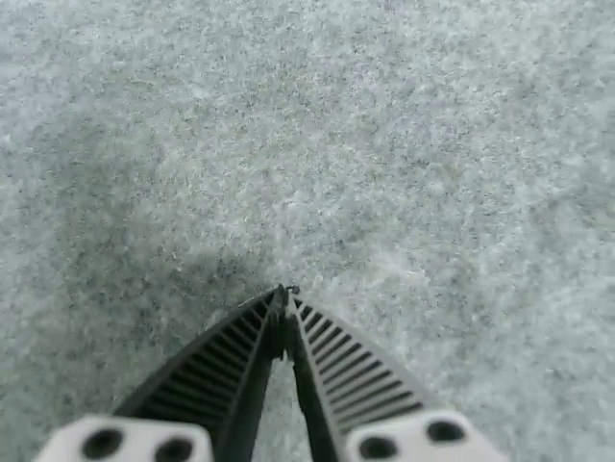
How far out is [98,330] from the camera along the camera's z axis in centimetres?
16.7

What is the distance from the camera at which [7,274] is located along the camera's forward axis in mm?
179

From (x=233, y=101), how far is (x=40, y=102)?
96 millimetres

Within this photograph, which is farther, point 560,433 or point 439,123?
point 439,123

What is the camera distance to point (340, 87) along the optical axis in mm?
194

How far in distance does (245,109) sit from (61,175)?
3.42 inches

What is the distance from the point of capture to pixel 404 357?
154 millimetres

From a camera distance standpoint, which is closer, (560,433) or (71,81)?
(560,433)

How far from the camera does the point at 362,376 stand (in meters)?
0.091

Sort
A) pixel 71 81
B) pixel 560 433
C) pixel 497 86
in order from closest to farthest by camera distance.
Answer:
pixel 560 433, pixel 497 86, pixel 71 81

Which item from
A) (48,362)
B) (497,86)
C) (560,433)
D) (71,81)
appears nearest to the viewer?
(560,433)

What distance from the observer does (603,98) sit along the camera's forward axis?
0.588 ft

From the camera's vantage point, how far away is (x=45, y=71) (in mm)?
216

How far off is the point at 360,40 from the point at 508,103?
7.2cm

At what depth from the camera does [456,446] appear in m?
0.070

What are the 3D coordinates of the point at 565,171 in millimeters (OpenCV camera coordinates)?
(101, -23, 170)

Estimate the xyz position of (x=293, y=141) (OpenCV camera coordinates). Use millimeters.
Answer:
(-6, -38, 187)

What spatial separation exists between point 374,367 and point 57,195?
0.162 m

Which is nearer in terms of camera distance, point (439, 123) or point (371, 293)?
point (371, 293)

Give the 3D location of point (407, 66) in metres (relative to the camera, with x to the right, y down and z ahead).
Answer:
(0.045, -0.073, 0.195)

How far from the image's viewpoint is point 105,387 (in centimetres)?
16.0

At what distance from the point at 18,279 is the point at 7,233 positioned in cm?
2.3

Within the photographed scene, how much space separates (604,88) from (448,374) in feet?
0.448
